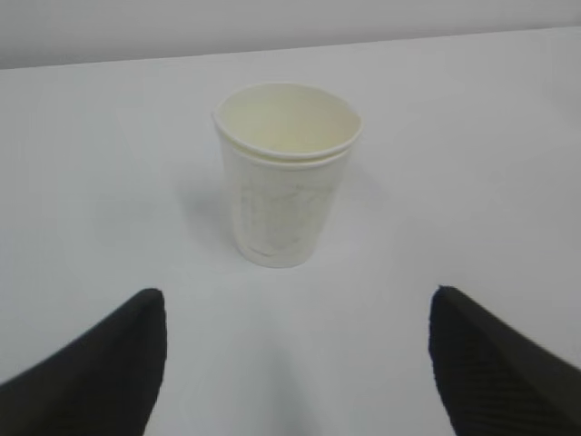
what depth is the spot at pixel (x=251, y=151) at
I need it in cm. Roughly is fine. 20 cm
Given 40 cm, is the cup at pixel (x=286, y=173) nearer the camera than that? Yep
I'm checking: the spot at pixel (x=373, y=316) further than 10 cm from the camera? Yep
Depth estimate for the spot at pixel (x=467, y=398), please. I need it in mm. 92 mm
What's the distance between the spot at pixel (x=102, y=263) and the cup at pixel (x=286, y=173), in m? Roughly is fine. 0.12 m
